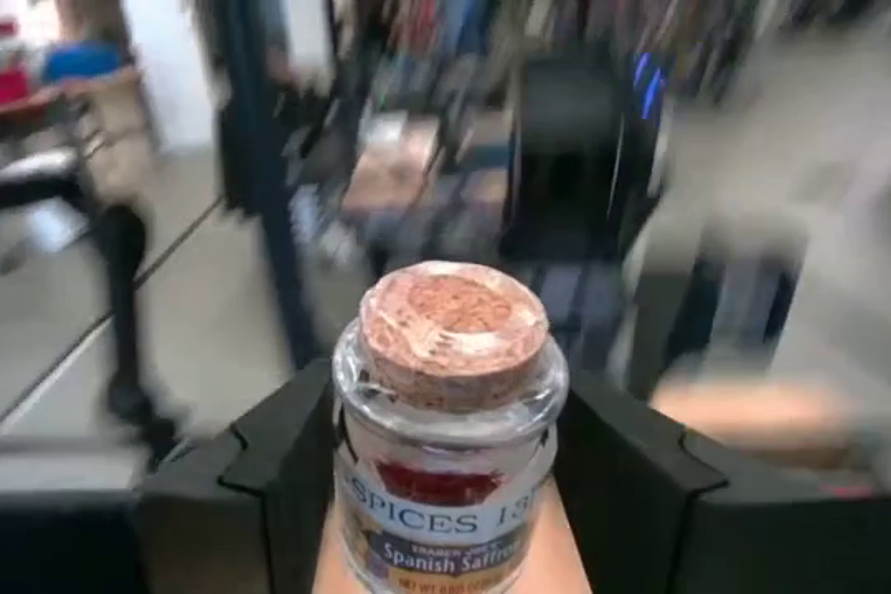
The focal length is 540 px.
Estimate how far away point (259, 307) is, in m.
2.986
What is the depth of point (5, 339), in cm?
284.7
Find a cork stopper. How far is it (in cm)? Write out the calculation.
Location: (452, 320)
Edges: (361, 328), (544, 346)
Span in pixels = √((544 − 361)² + (346 − 328)²) = 184 px
True span ≈ 2.9 cm
Depth = focal length × true span / span in pixels = 540 × 2.9 / 184 = 8.5 cm
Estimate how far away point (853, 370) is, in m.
2.118
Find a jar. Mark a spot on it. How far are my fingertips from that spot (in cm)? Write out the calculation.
Where the fingertips would meet: pixel (445, 384), depth ≈ 10.9 cm
Jar: pixel (446, 451), depth ≈ 8.2 cm
Ahead = object depth − fingertip depth = 8.2 − 10.9 = -2.7 cm
Right of the fingertips ≈ -0.2 cm
Down from the fingertips ≈ 0.6 cm
Straight-line distance = √(ahead² + right² + down²) = √((-2.7)² + (-0.2)² + 0.6²) = 2.8 cm
